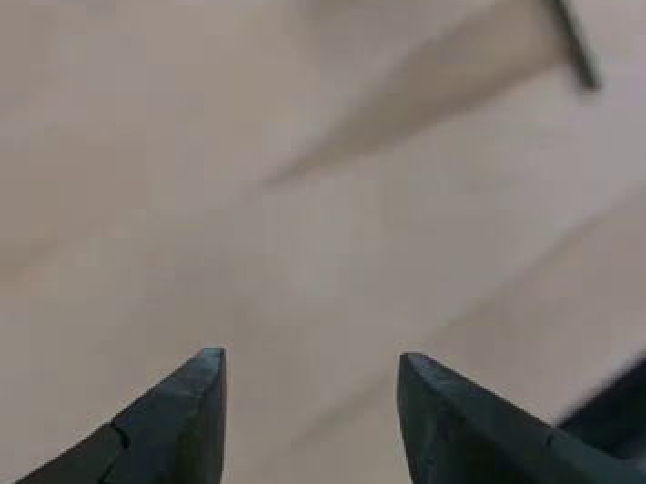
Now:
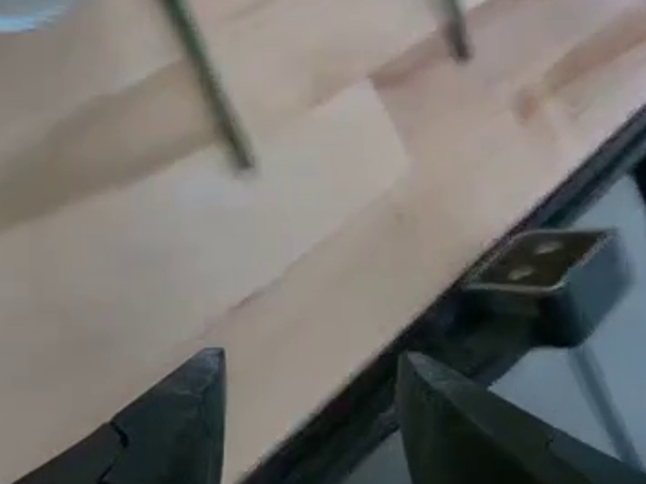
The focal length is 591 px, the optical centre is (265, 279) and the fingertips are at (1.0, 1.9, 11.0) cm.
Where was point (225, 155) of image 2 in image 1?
[569, 76]
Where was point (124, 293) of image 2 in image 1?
[468, 218]
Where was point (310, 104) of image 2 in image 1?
out of view
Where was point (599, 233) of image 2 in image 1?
out of view
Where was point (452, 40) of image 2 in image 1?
out of view
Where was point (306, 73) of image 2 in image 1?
out of view
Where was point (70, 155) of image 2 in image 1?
[422, 83]
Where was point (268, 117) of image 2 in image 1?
[615, 31]
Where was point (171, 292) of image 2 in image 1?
[511, 217]
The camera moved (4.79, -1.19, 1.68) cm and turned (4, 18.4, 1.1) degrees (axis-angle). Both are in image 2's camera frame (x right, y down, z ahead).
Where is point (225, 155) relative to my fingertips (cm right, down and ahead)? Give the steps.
Same point in image 1: (569, 76)
Lens distortion: small
Without the rotation = (569, 76) rotated by (-4, -18.4, -1.1) degrees = (350, 135)
Disparity in x = 350 - 225 = 125 px
Pixels from centre = 350 - 265 = 85 px
Depth = (focal length · move right - pixels from centre · move ahead) / disparity = (591 · 4.79 - 85 · 1.68) / 125 = (2830.89 - 142.8) / 125 = 2688.09 / 125 = 21.5 cm
Right of the camera = (x - centre x) · depth / focal length = (225 - 265) · 21.5 / 591 = -1.5 cm
Down from the camera = (y - centre y) · depth / focal length = (155 - 279) · 21.5 / 591 = -4.5 cm
From the fingertips = (right, down, depth) - fingertips = (-1.5, -4.5, 21.5) - (1.0, 1.9, 11.0) = (-2.5, -6.4, 10.5) cm
Would the fingertips close on that exact spot? no
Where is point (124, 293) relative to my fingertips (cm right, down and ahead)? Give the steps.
Same point in image 1: (468, 218)
Lens distortion: small
Without the rotation = (468, 218) rotated by (-4, -18.4, -1.1) degrees = (269, 260)
Disparity in x = 269 - 124 = 145 px
Pixels from centre = 269 - 265 = 4 px
Depth = (focal length · move right - pixels from centre · move ahead) / disparity = (591 · 4.79 - 4 · 1.68) / 145 = (2830.89 - 6.72) / 145 = 2824.17 / 145 = 19.5 cm
Right of the camera = (x - centre x) · depth / focal length = (124 - 265) · 19.5 / 591 = -4.7 cm
Down from the camera = (y - centre y) · depth / focal length = (293 - 279) · 19.5 / 591 = 0.5 cm
From the fingertips = (right, down, depth) - fingertips = (-4.7, 0.5, 19.5) - (1.0, 1.9, 11.0) = (-5.7, -1.4, 8.5) cm
Would the fingertips close on that exact spot? no
